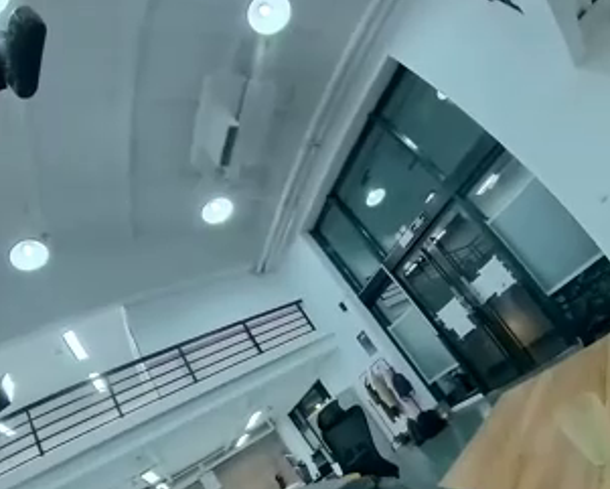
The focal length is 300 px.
The surface at (363, 386) and the cup @ (596, 425) differ in depth, and the closer of them is the cup @ (596, 425).
The distance between the camera and the surface at (268, 477) comes out to 5.98 m.
The surface at (258, 274) appears at a camera distance of 6.28 m.
